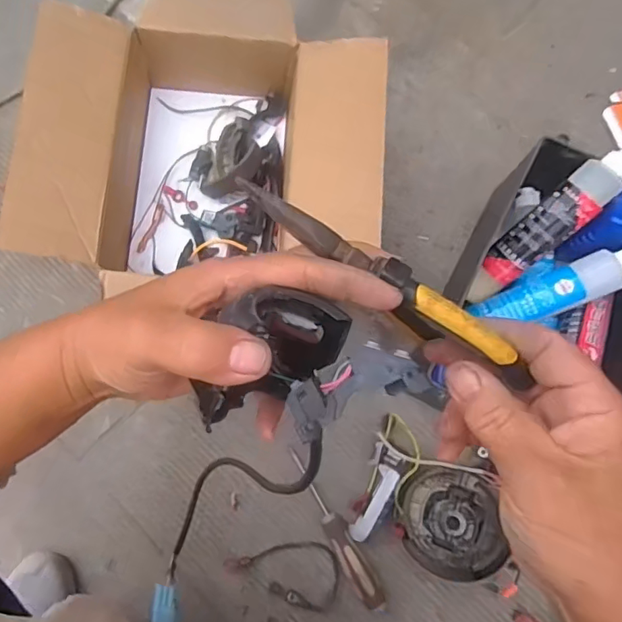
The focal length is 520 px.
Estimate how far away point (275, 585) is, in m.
0.606
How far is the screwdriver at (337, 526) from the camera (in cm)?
61.5
